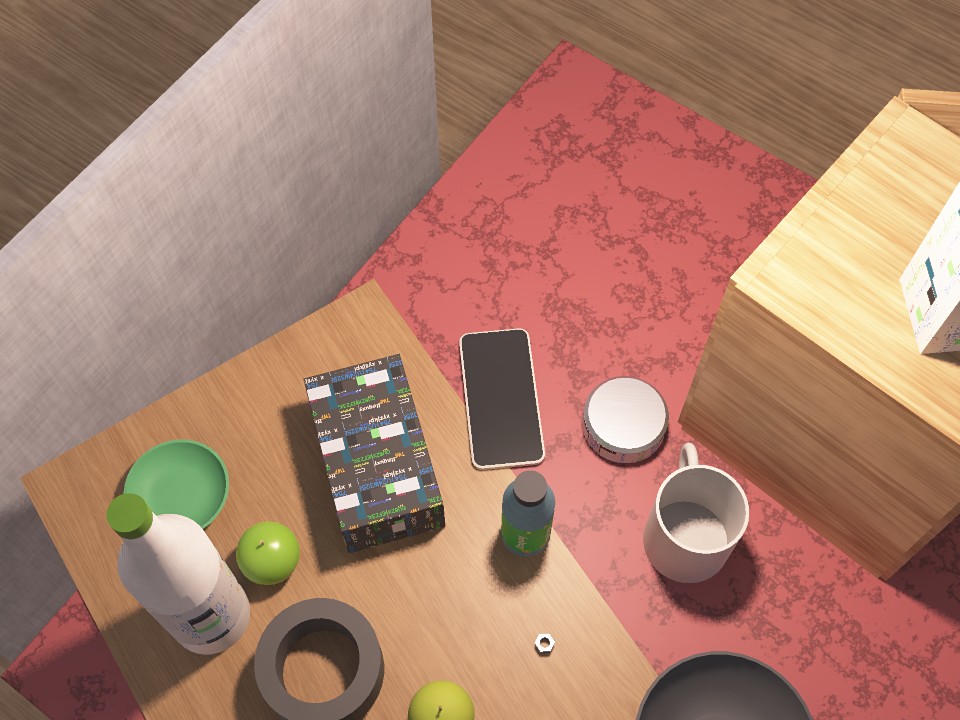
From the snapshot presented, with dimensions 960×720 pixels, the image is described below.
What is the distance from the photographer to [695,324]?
1.296 metres

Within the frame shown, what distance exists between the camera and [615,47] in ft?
7.545

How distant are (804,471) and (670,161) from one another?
43.3 cm

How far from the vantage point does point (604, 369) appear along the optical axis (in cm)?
127.3

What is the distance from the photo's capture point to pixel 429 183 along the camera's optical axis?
1937mm

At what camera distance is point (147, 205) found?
1.304m

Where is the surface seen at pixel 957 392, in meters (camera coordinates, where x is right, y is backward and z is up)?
(0.368, -0.934, -0.025)

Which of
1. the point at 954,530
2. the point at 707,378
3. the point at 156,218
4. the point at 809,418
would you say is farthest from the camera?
the point at 156,218

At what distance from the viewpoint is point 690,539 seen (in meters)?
1.187

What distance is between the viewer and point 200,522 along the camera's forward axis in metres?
1.187

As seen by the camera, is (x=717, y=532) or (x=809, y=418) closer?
(x=809, y=418)

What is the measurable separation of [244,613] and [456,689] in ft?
0.701

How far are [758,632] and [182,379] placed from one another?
823 millimetres

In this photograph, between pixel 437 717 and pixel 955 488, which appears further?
pixel 437 717

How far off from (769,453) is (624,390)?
161mm

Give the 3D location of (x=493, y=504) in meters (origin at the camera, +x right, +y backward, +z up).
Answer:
(0.013, -1.206, -0.144)

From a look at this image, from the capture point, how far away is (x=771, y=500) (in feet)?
3.967
